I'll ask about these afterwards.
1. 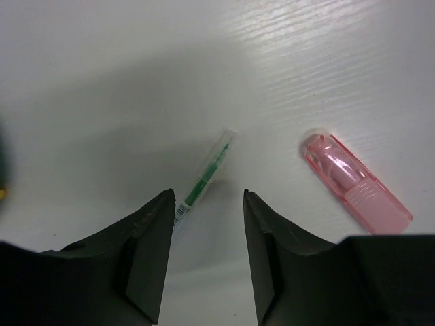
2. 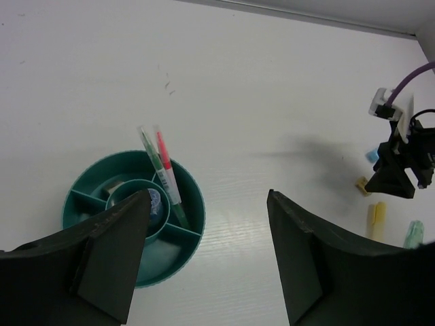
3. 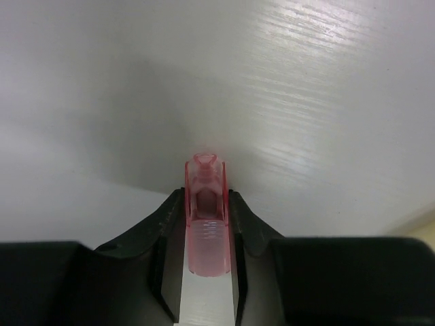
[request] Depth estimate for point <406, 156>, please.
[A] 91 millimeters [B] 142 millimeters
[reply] [B] 142 millimeters
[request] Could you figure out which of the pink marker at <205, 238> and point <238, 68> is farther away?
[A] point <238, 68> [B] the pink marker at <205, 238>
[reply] [B] the pink marker at <205, 238>
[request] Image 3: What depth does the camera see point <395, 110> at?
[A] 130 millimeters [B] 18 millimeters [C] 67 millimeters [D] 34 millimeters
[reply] [A] 130 millimeters
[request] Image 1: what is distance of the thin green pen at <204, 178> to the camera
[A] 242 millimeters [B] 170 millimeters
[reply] [B] 170 millimeters
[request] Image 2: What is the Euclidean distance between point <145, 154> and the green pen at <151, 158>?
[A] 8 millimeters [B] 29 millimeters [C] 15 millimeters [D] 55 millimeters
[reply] [B] 29 millimeters
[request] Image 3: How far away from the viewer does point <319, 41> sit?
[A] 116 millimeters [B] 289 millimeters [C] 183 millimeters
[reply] [A] 116 millimeters
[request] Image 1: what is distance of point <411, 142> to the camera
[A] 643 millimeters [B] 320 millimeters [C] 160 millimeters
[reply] [C] 160 millimeters
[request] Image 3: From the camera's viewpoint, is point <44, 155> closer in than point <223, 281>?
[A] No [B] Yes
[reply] [B] Yes
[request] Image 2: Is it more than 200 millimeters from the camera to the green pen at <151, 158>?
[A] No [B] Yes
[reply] [B] Yes
